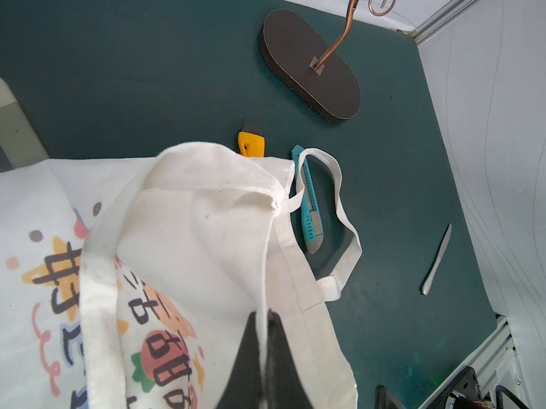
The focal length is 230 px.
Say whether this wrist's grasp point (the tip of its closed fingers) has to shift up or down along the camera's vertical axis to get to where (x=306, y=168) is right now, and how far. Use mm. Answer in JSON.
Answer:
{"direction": "up", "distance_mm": 101}

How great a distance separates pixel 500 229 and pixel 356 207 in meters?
0.438

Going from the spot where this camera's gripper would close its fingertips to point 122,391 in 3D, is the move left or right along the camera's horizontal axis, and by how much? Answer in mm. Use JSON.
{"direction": "left", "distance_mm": 108}

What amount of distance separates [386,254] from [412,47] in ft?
1.723

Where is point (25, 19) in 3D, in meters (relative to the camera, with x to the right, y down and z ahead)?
(-0.257, -0.180, 0.221)

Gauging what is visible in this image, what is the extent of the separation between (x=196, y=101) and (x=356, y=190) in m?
0.297

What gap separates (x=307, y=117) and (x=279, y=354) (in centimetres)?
36.6

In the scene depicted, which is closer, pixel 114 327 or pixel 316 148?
pixel 114 327

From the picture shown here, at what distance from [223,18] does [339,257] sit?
15.29 inches

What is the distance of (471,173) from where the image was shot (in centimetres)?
59.5

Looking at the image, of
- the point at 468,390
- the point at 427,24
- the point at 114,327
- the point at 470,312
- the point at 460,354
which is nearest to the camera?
the point at 114,327

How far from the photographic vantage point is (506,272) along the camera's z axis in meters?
0.582

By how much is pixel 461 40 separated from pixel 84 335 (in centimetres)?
85.5

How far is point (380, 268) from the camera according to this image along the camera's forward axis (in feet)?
1.375

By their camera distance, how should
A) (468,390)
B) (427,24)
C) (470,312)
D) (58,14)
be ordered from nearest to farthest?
(58,14)
(468,390)
(470,312)
(427,24)

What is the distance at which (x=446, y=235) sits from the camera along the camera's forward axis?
535 millimetres

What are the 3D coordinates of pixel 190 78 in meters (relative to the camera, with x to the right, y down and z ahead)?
(-0.110, -0.157, 0.297)

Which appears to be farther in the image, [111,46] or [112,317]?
[111,46]

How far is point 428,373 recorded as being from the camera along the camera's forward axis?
44.0 centimetres

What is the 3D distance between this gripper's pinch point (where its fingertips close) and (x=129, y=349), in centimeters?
15.3

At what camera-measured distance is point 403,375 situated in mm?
409

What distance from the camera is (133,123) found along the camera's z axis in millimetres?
257

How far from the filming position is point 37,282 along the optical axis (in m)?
0.167

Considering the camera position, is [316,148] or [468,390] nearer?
[316,148]

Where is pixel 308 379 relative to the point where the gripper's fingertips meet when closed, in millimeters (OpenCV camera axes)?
(32, 84, 91)

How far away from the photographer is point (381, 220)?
1.437 ft

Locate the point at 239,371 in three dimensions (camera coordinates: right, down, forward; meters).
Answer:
(-0.010, 0.045, 0.066)
